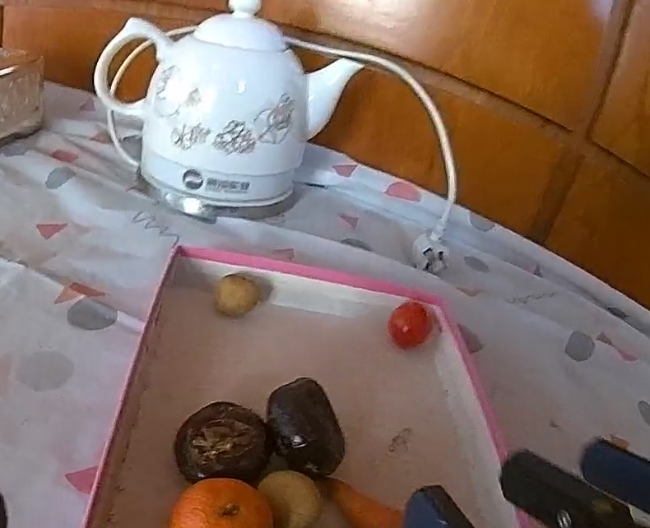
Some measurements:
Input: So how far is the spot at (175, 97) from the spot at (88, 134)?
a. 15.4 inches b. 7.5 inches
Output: b. 7.5 inches
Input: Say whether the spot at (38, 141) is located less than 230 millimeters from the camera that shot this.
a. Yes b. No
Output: b. No
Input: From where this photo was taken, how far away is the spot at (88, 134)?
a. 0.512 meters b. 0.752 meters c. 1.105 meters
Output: a. 0.512 meters
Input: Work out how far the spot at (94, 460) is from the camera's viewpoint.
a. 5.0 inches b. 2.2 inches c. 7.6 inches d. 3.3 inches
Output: c. 7.6 inches
